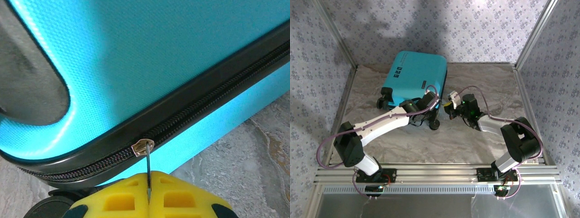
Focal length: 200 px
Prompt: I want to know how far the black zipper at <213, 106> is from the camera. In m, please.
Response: 0.129 m

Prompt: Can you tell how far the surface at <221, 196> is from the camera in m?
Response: 0.180 m

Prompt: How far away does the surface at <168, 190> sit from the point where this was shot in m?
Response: 0.073 m

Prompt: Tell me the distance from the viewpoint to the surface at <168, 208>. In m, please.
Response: 0.062 m

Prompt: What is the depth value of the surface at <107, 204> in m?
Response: 0.069 m

